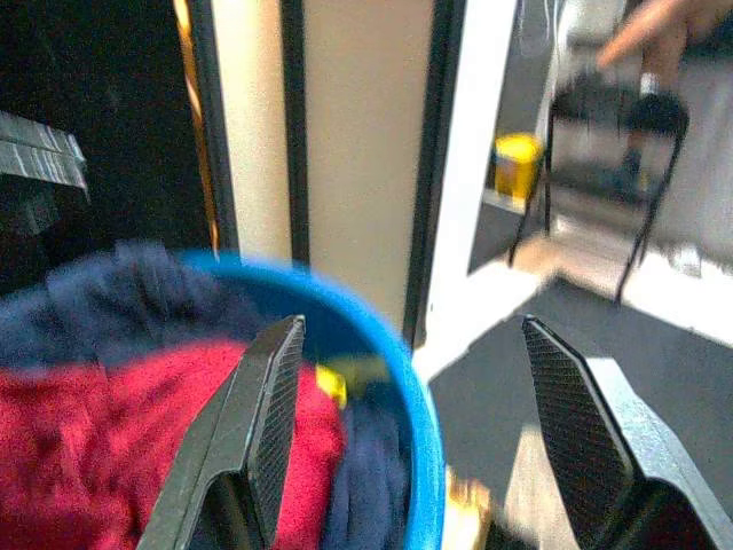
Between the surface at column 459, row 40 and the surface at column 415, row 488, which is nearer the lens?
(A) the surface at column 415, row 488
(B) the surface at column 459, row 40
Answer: A
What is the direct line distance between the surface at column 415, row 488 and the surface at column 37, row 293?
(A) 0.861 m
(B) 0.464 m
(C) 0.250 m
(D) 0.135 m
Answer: C
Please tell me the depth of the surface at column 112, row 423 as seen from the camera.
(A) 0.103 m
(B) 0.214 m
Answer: B
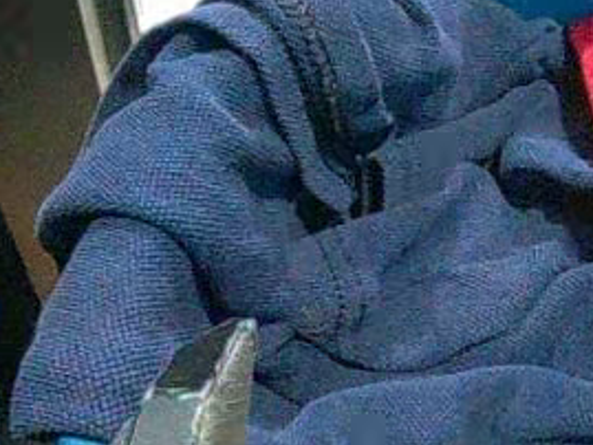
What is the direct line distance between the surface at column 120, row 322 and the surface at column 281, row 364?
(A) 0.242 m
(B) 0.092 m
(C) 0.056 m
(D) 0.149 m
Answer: C
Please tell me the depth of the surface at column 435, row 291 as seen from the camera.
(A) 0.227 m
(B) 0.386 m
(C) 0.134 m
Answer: A
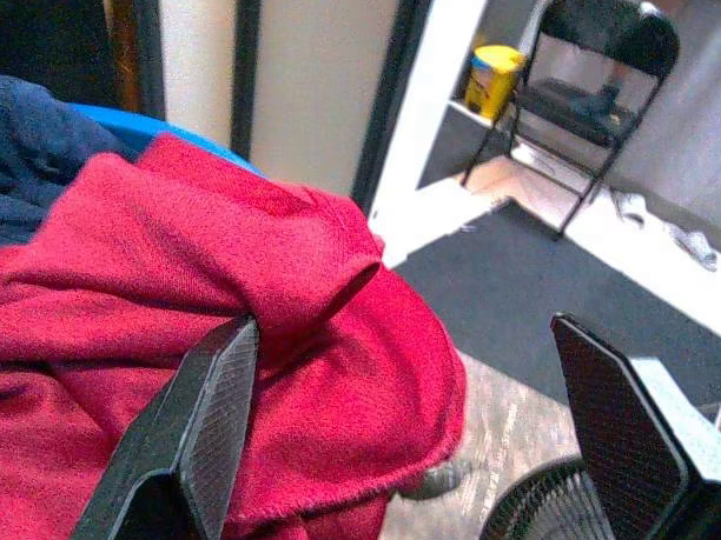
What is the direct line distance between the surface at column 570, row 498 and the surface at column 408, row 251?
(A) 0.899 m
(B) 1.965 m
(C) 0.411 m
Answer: A
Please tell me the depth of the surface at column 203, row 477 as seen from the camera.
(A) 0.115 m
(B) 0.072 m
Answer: B
